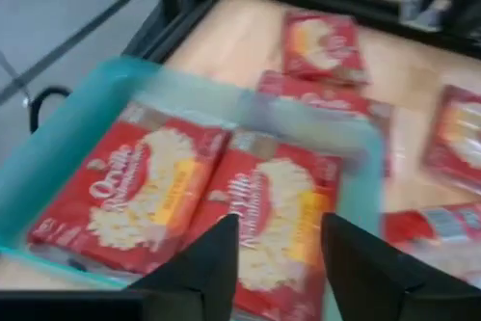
### How wide does the popcorn bag @ (x=112, y=223) measure? [centimetres] Just the number.
10

